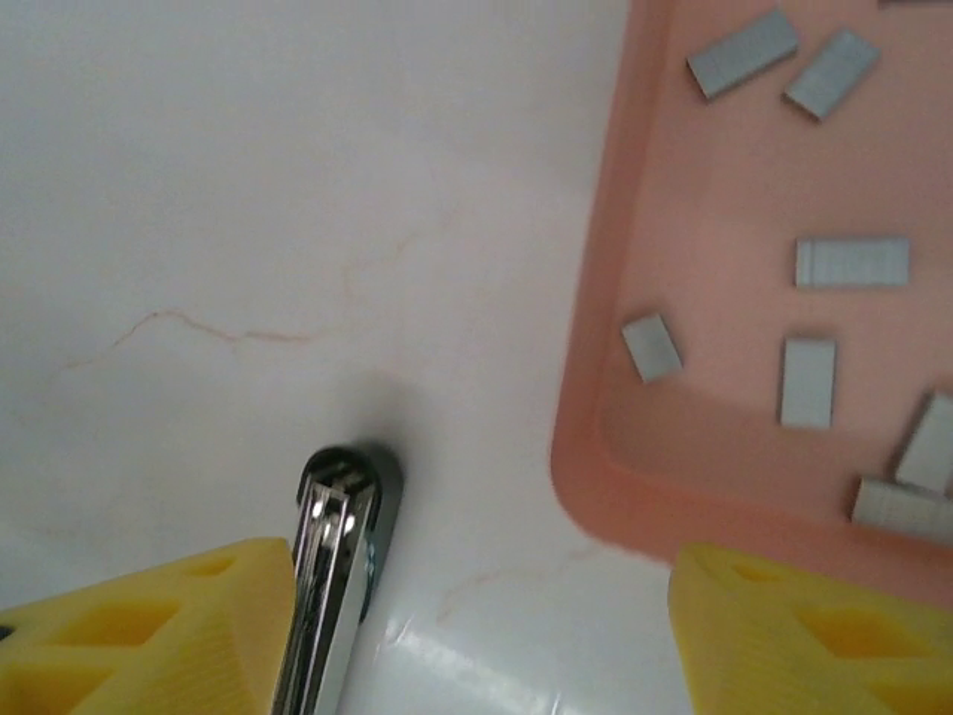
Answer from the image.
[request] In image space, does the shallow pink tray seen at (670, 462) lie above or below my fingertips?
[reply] above
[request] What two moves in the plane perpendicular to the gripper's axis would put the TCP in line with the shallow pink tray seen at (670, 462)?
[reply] right: 0.057 metres and down: 0.034 metres
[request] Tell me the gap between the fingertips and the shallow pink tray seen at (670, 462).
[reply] 0.099 metres
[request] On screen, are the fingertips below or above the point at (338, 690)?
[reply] above
